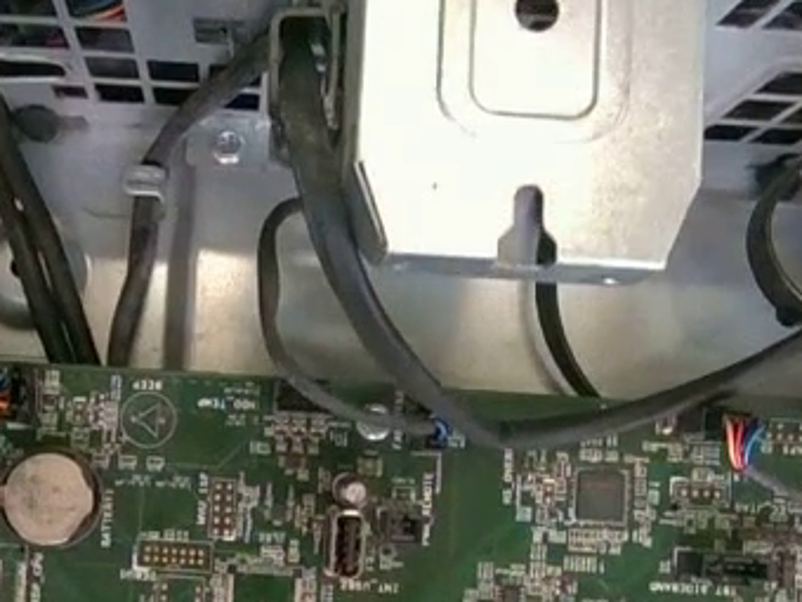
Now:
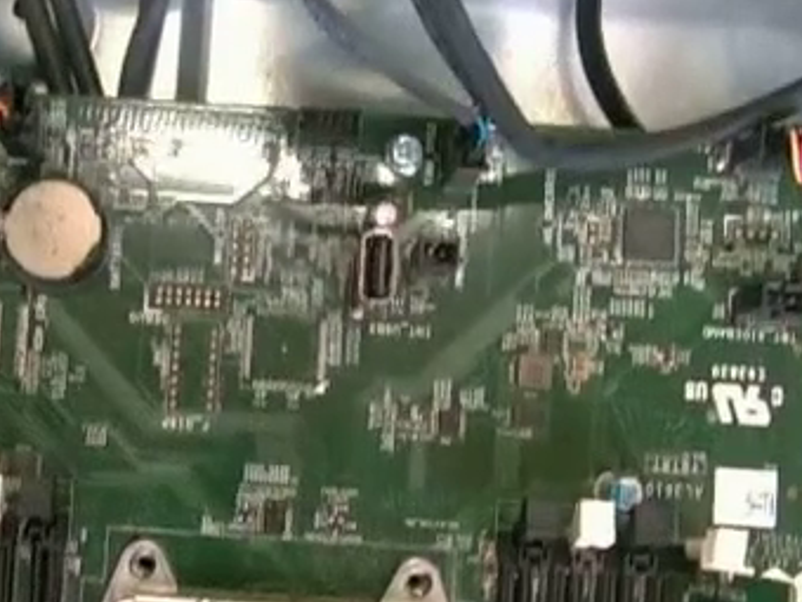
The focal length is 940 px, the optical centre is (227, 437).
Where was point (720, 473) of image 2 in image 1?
out of view
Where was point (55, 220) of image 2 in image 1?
[50, 492]
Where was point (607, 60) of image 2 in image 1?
[563, 330]
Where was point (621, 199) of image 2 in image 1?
[575, 462]
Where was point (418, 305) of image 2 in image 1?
[387, 563]
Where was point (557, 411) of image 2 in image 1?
out of view
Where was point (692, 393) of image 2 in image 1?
out of view
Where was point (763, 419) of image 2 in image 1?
out of view
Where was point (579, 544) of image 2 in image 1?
out of view
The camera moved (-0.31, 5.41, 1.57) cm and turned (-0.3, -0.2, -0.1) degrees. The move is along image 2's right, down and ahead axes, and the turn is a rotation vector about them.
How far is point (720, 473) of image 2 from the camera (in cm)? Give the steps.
In image 1: out of view, so can't triangulate
Depth by eye ≈ 19.1 cm
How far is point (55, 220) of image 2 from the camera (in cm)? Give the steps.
In image 1: (50, 492)
Lens distortion: small
With the camera's turn undone = (50, 492) rotated by (0.3, 0.2, 0.1) degrees = (53, 487)
Disparity in y = 487 - 220 = 267 px
Pixels from centre = 487 - 437 = 50 px
Depth = (focal length · move down - pixels from centre · move ahead) / disparity = (940 · 5.41 - 50 · 1.57) / 267 = (5085.4 - 78.5) / 267 = 5006.9 / 267 = 18.8 cm
